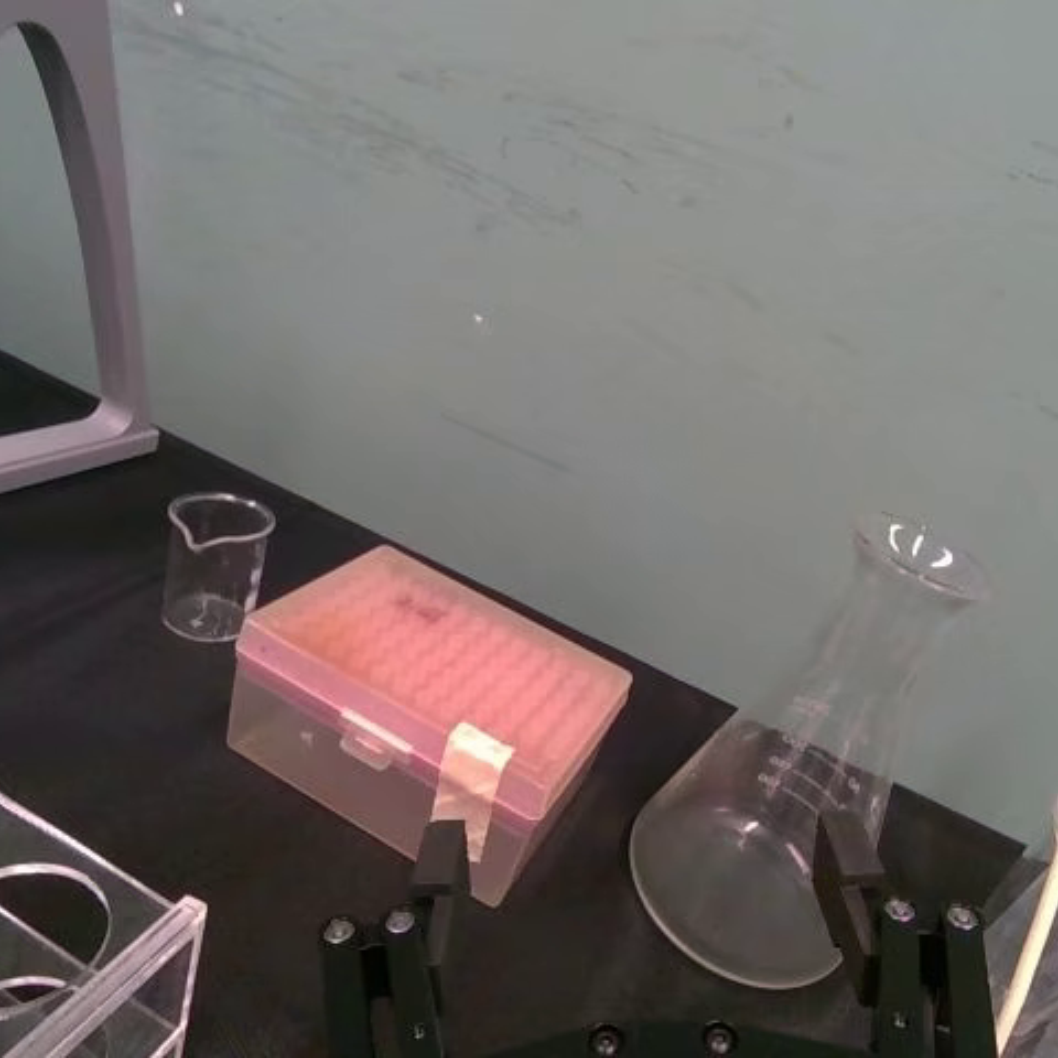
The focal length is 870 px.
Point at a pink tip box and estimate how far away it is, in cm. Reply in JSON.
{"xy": [358, 677], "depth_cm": 27.5}
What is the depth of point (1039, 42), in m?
0.512
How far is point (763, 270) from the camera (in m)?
0.604
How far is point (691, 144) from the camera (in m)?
0.593
